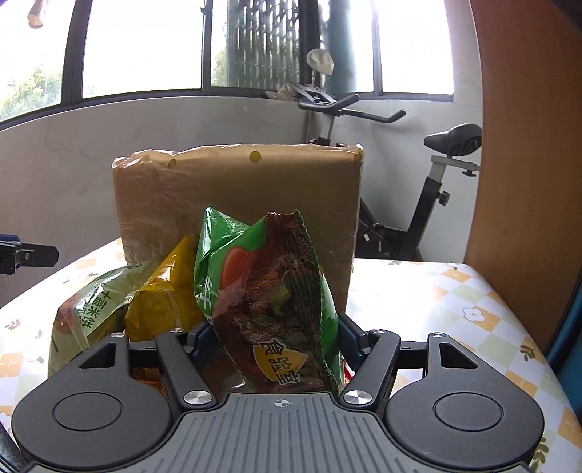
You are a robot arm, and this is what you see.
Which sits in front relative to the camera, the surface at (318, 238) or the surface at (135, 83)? surface at (318, 238)
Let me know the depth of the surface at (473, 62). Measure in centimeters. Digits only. 72.6
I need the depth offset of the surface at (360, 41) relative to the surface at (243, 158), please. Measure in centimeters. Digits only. 101.6
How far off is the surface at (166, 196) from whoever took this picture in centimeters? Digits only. 26.9
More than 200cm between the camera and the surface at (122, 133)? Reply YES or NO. NO
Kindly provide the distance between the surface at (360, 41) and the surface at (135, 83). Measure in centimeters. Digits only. 132.6
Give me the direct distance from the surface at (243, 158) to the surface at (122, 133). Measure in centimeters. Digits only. 109.5
